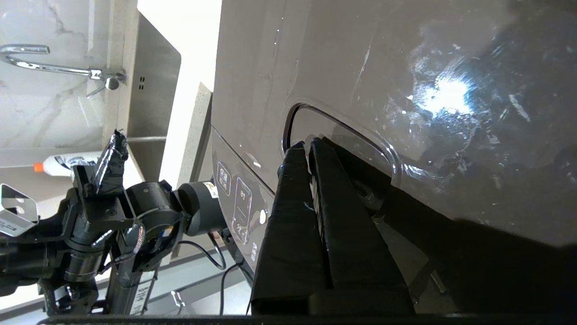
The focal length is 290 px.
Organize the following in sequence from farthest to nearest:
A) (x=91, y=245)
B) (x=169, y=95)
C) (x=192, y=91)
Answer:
1. (x=169, y=95)
2. (x=192, y=91)
3. (x=91, y=245)

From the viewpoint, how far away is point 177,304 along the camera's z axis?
850 millimetres

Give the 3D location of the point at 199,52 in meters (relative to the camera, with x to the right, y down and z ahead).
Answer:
(-0.171, -0.223, 0.557)

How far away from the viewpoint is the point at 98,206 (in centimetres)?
36.2

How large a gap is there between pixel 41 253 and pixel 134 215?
0.347 feet

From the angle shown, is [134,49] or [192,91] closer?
[192,91]

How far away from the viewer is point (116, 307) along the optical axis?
45.5 centimetres

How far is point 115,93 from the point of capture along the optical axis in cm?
104.6

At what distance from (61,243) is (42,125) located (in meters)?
0.97

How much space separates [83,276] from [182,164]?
42.9 centimetres

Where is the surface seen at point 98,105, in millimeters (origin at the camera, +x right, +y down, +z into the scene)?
(-745, -246, 1137)

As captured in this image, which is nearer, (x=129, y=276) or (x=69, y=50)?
(x=129, y=276)

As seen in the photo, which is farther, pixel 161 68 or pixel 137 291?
pixel 161 68

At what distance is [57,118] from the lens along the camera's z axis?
1083 millimetres

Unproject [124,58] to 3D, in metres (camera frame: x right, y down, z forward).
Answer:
(-0.565, -0.380, 0.998)

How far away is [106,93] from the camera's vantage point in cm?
108.3

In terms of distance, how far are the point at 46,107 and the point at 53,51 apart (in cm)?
21.0

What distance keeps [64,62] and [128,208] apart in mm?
914

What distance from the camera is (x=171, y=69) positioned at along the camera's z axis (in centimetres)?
110.3

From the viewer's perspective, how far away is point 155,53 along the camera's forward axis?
103.3 centimetres

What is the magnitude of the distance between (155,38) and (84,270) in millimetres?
870

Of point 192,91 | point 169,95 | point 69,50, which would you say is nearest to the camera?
point 192,91

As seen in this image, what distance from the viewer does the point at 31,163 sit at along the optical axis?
112.2cm
